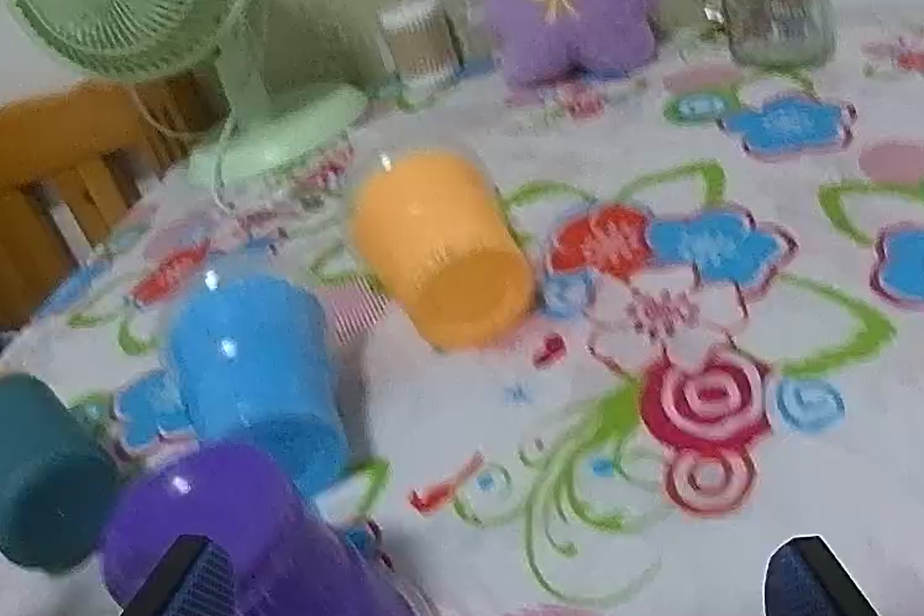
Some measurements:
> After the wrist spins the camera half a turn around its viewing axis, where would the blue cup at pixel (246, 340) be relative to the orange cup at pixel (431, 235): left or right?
right
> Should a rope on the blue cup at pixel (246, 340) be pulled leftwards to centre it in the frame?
no
